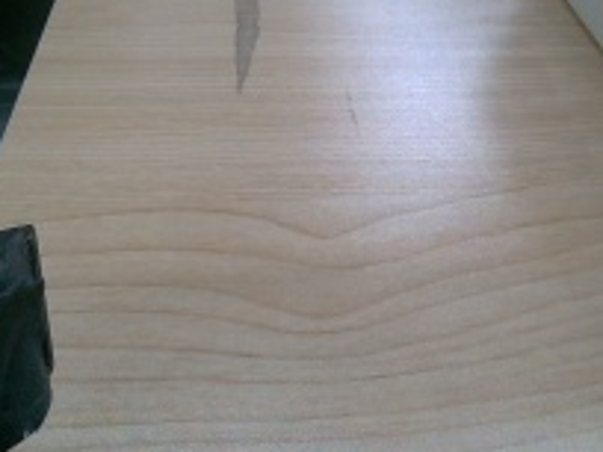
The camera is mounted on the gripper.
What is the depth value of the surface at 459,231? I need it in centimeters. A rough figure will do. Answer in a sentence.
In this image, the depth of the surface at 459,231 is roughly 17 centimeters.
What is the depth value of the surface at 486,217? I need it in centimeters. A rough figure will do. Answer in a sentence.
In this image, the depth of the surface at 486,217 is roughly 17 centimeters.
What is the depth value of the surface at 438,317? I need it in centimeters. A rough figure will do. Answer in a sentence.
In this image, the depth of the surface at 438,317 is roughly 15 centimeters.
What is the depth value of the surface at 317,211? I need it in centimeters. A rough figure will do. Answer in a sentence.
In this image, the depth of the surface at 317,211 is roughly 17 centimeters.
